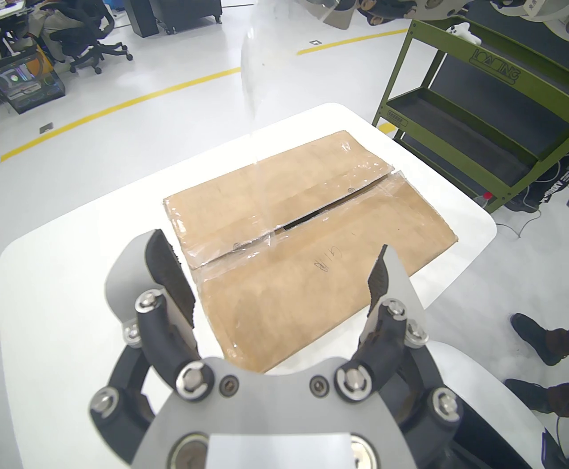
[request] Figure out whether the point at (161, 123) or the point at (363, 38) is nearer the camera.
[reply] point at (161, 123)
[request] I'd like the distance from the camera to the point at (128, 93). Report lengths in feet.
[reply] 6.0
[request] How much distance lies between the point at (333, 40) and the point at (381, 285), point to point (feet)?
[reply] 11.9
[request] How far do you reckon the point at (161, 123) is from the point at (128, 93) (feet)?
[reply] 2.1
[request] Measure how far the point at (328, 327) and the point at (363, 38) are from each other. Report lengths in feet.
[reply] 12.8
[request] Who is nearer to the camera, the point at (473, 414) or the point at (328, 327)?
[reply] point at (328, 327)
